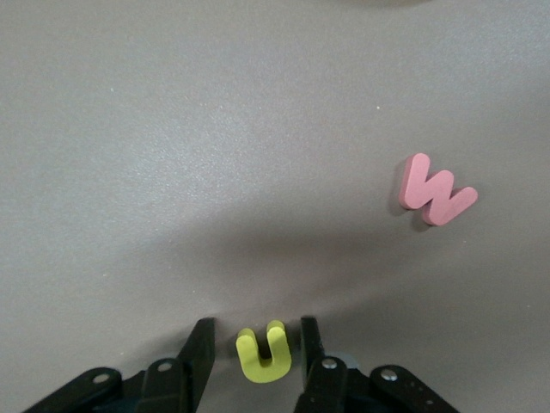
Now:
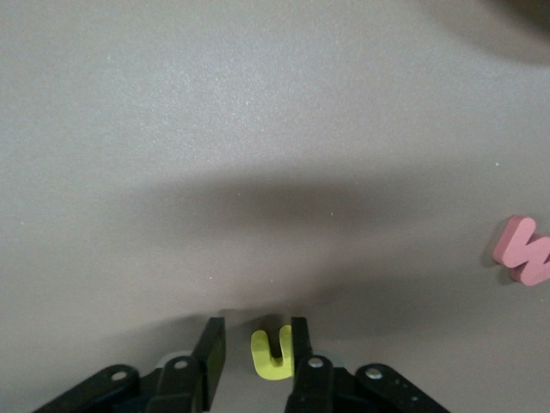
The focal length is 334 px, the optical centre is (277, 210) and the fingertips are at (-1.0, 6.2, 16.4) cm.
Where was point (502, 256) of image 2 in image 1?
[405, 198]
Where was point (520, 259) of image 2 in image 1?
[424, 197]
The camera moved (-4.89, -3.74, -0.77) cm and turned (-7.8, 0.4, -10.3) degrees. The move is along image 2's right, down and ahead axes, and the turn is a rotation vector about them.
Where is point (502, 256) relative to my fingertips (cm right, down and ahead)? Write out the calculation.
In image 1: (405, 198)
Lens distortion: small
With the camera's turn undone = (405, 198) rotated by (7.8, -0.4, 10.3) degrees = (408, 176)
Parallax in x = 408 - 502 = -94 px
Pixels from centre = 408 - 277 = 131 px
Depth = (focal length * move right - pixels from centre * move ahead) / parallax = (334 * (-4.89) - 131 * (-0.77)) / (-94) = (-1633.26 - (-100.87)) / (-94) = -1532.39 / (-94) = 16.3 cm
Right of the camera = (x - centre x) * depth / focal length = (502 - 277) * 16.3 / 334 = 11.0 cm
Down from the camera = (y - centre y) * depth / focal length = (256 - 210) * 16.3 / 334 = 2.2 cm
Offset = (right, down, depth) - fingertips = (11.0, 2.2, 16.3) - (-1.0, 6.2, 16.4) = (12.0, -4.0, -0.1) cm
Between the fingers? no
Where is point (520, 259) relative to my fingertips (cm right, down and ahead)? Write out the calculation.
In image 1: (424, 197)
Lens distortion: small
With the camera's turn undone = (424, 197) rotated by (7.8, -0.4, 10.3) degrees = (427, 178)
Parallax in x = 427 - 520 = -93 px
Pixels from centre = 427 - 277 = 150 px
Depth = (focal length * move right - pixels from centre * move ahead) / parallax = (334 * (-4.89) - 150 * (-0.77)) / (-93) = (-1633.26 - (-115.5)) / (-93) = -1517.76 / (-93) = 16.3 cm
Right of the camera = (x - centre x) * depth / focal length = (520 - 277) * 16.3 / 334 = 11.9 cm
Down from the camera = (y - centre y) * depth / focal length = (259 - 210) * 16.3 / 334 = 2.4 cm
Offset = (right, down, depth) - fingertips = (11.9, 2.4, 16.3) - (-1.0, 6.2, 16.4) = (12.9, -3.8, -0.1) cm
Between the fingers? no
